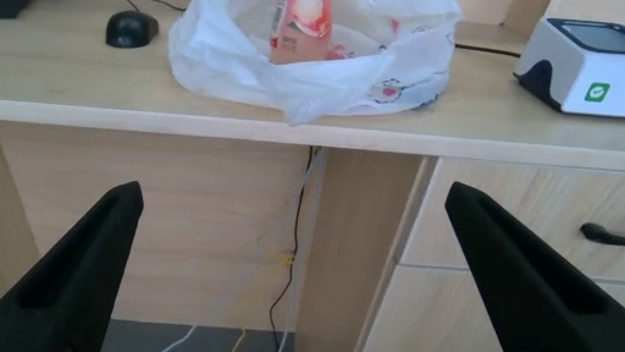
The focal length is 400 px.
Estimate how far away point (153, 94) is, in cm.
35.2
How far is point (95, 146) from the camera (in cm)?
85.8
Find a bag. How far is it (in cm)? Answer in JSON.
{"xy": [383, 75], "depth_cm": 30.8}
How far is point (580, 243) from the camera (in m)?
0.396
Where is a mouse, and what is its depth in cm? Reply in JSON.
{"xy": [131, 29], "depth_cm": 45.7}
